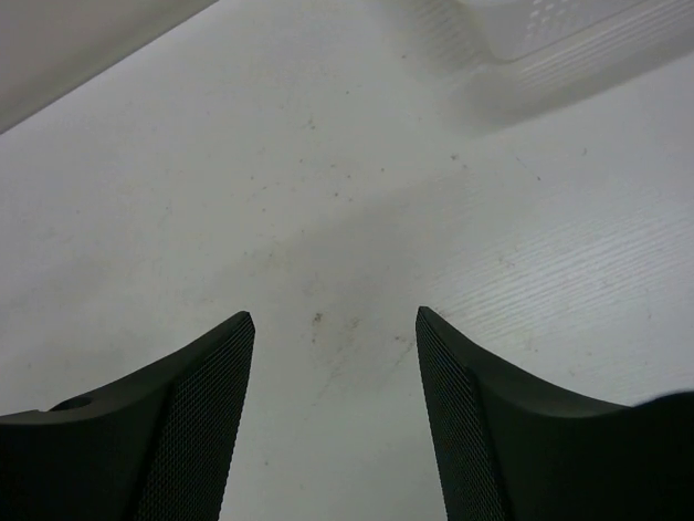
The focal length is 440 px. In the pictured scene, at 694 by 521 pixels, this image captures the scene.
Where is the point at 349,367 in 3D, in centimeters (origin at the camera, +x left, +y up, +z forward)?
(-0.2, -8.1, 32.9)

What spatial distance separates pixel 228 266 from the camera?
396mm

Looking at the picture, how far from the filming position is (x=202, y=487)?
97 mm

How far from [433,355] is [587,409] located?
5.6cm

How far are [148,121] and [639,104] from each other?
18.84 inches

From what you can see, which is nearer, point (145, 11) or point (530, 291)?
point (530, 291)

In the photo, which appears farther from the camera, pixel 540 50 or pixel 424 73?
pixel 424 73

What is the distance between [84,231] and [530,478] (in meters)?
0.527

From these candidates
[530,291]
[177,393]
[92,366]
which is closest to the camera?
[177,393]

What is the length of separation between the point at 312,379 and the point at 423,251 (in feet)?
0.431

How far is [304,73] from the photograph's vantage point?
434 mm

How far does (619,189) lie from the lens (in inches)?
11.82

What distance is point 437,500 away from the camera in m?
0.282

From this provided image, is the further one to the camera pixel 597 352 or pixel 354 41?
pixel 354 41

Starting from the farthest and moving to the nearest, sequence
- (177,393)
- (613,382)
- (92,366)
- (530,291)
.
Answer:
(92,366) > (530,291) > (613,382) > (177,393)

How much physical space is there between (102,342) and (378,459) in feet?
0.959

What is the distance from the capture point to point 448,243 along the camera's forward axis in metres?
0.331

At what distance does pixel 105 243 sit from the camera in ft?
1.507

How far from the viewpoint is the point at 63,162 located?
0.527 meters

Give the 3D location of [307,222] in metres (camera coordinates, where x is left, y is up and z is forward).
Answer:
(0.034, 0.033, 0.380)

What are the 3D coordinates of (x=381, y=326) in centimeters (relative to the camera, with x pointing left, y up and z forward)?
(-2.6, -5.0, 33.0)

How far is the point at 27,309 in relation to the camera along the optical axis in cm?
47.2

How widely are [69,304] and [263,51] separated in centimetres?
33.8
